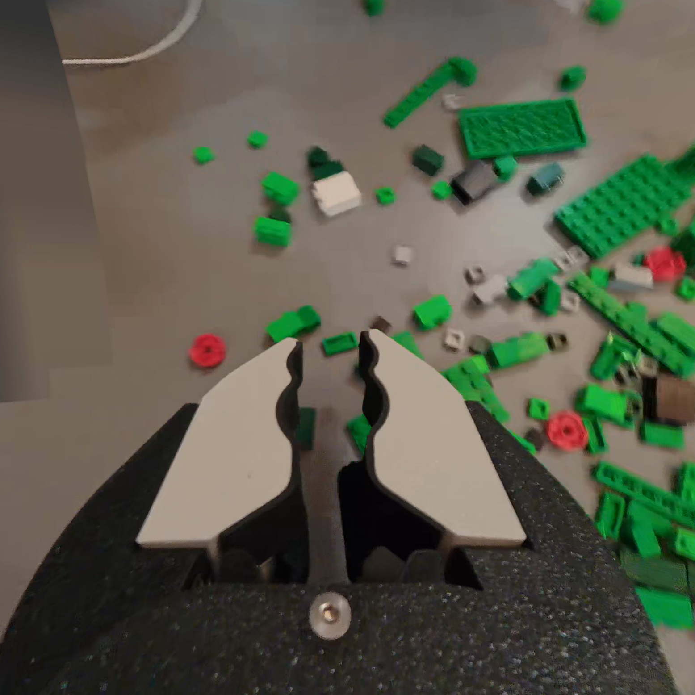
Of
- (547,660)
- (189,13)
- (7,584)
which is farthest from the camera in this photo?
(189,13)

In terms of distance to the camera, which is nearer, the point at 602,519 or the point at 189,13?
the point at 602,519

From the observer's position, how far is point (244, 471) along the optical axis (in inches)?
2.89

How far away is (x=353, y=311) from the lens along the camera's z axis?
7.11 inches

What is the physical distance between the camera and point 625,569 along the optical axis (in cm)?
13.6

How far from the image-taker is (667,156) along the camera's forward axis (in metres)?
0.21

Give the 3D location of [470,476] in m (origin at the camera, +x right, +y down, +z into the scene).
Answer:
(0.025, 0.027, 0.074)

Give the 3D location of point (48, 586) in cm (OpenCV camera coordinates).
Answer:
(-4.7, 3.8, 5.3)

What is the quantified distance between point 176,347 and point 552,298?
183 millimetres

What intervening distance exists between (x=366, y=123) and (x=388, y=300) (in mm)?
114

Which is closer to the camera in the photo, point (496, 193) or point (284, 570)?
point (284, 570)

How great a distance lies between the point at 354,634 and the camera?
0.05 meters

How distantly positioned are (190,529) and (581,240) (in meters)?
0.21

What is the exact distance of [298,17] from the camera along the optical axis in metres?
0.25

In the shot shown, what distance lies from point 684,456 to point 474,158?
0.578 feet

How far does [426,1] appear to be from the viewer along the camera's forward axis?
251 millimetres

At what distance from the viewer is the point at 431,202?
0.20 m

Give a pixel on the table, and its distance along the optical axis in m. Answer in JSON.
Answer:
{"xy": [278, 77], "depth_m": 0.231}
